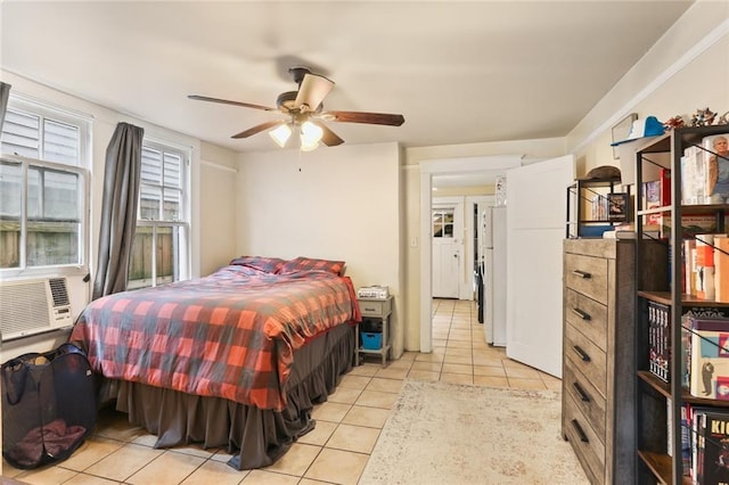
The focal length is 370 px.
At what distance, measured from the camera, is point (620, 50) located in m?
2.05

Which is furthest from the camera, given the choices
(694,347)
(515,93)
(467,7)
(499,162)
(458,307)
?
(458,307)

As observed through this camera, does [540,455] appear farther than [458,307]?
No

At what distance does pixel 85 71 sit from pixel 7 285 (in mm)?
1421

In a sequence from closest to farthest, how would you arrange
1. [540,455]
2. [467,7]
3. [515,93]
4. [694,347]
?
1. [694,347]
2. [467,7]
3. [540,455]
4. [515,93]

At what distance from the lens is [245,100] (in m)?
2.76

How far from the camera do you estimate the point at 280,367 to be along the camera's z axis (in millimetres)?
2111

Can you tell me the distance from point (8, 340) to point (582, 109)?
4367 millimetres

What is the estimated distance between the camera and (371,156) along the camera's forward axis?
4008mm

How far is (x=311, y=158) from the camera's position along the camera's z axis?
13.8 feet

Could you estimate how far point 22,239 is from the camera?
8.09 feet

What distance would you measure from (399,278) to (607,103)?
2.35 metres

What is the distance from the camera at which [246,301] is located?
2324 millimetres

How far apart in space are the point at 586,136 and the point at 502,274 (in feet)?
5.68

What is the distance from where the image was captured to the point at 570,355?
2.25 meters

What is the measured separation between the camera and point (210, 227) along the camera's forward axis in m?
4.11

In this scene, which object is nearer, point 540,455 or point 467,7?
point 467,7

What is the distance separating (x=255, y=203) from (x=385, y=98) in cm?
233

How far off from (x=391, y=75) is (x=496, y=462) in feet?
7.95

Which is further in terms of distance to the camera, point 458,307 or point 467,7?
point 458,307

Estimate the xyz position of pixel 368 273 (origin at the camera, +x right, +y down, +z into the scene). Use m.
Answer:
(0.04, 0.34, 4.01)

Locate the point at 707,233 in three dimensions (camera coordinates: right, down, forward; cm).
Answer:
(134, -3, 144)

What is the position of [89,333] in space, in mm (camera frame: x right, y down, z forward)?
(-1878, 618, 2508)
